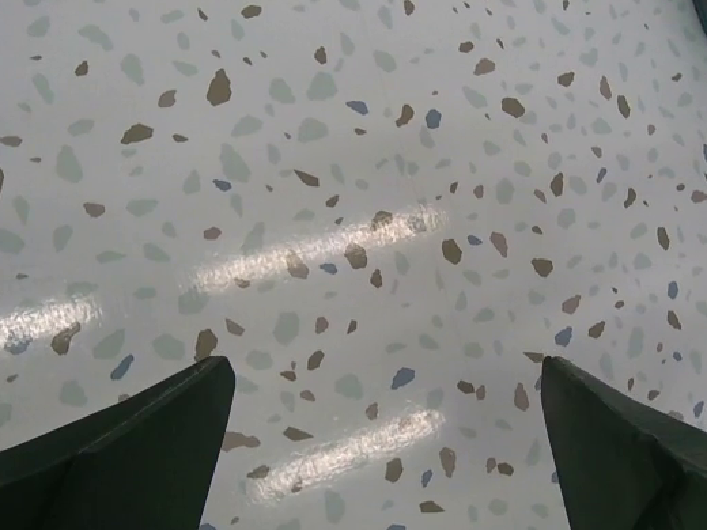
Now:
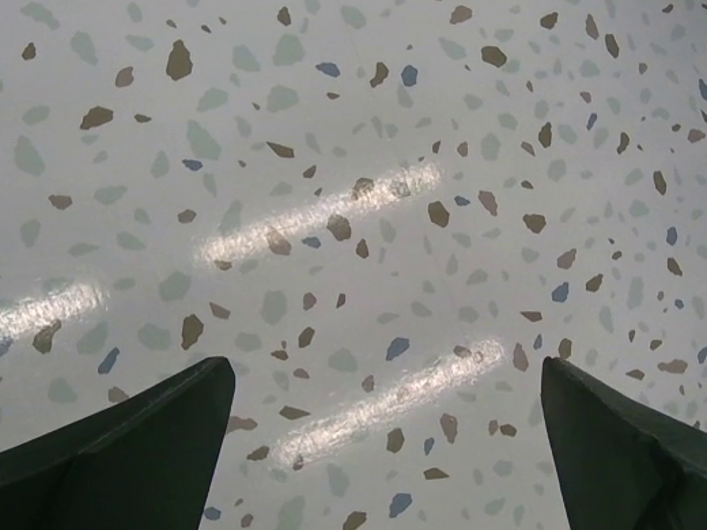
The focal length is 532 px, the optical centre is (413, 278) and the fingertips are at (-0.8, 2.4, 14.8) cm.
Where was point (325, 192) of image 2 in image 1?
[345, 221]
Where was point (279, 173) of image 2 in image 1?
[303, 200]
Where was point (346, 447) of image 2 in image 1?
[345, 473]
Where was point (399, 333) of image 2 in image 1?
[405, 363]
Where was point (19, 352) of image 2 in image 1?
[37, 352]
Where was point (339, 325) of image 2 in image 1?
[348, 351]
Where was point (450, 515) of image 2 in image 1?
out of view
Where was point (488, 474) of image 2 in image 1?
[483, 512]
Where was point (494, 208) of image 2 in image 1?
[504, 250]
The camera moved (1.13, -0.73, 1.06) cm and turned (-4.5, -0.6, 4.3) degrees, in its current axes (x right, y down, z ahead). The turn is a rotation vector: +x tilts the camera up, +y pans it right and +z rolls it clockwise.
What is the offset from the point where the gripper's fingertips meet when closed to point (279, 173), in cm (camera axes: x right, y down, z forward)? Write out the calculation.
Match in image 1: (303, 200)
Lens distortion: small
With the camera's turn undone = (303, 200) rotated by (4.5, 0.6, -4.3) degrees = (300, 165)
Shift in x = 300 - 279 = 21 px
Pixels from centre = 300 - 413 = -113 px
Depth = (focal length * move right - pixels from centre * move ahead) / shift = (532 * 1.13 - (-113) * 1.06) / 21 = (601.16 - (-119.78)) / 21 = 720.94 / 21 = 34.3 cm
Right of the camera = (x - centre x) * depth / focal length = (279 - 413) * 34.3 / 532 = -8.6 cm
Down from the camera = (y - centre y) * depth / focal length = (173 - 278) * 34.3 / 532 = -6.8 cm
Offset = (right, down, depth) - fingertips = (-8.6, -6.8, 34.3) - (-0.8, 2.4, 14.8) = (-7.8, -9.2, 19.5) cm
Between the fingers? no
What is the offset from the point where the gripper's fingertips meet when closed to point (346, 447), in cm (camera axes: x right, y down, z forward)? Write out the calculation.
Match in image 1: (345, 473)
Lens distortion: small
With the camera's turn undone = (345, 473) rotated by (4.5, 0.6, -4.3) degrees = (365, 431)
Shift in x = 365 - 346 = 19 px
Pixels from centre = 365 - 413 = -48 px
Depth = (focal length * move right - pixels from centre * move ahead) / shift = (532 * 1.13 - (-48) * 1.06) / 19 = (601.16 - (-50.88)) / 19 = 652.04 / 19 = 34.3 cm
Right of the camera = (x - centre x) * depth / focal length = (346 - 413) * 34.3 / 532 = -4.3 cm
Down from the camera = (y - centre y) * depth / focal length = (447 - 278) * 34.3 / 532 = 10.9 cm
Offset = (right, down, depth) - fingertips = (-4.3, 10.9, 34.3) - (-0.8, 2.4, 14.8) = (-3.5, 8.5, 19.5) cm
Between the fingers? no
